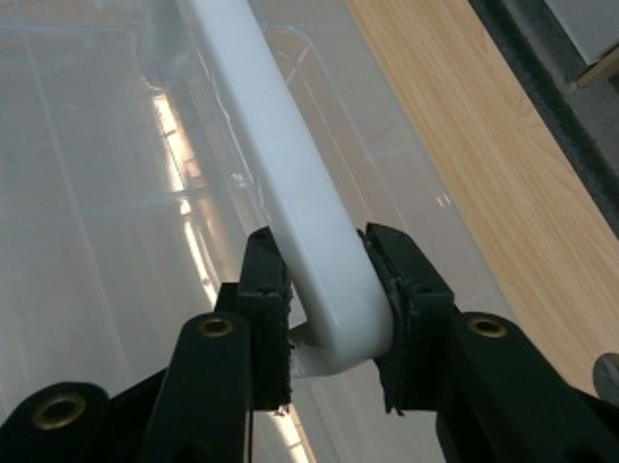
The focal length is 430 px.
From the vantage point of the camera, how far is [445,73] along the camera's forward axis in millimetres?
437

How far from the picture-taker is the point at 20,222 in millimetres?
261

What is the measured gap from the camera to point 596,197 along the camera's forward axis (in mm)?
1216

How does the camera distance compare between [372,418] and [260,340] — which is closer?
[260,340]

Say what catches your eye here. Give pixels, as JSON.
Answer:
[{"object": "white carry handle", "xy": [305, 222]}]

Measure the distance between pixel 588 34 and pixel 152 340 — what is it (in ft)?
4.843

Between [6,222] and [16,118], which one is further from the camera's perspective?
[16,118]

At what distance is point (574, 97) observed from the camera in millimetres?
1321

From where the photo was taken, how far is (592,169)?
124.4cm

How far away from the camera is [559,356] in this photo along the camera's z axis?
364 mm

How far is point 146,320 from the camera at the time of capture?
267 millimetres

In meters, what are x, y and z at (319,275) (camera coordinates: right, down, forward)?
(0.002, 0.009, 0.086)

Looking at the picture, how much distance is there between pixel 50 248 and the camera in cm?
26.3

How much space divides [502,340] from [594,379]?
377 mm

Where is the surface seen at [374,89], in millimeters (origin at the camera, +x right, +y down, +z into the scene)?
(61, -136, 410)

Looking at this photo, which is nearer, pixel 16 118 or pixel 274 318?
pixel 274 318

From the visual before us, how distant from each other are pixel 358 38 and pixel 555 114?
3.593ft

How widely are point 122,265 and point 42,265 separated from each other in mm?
48
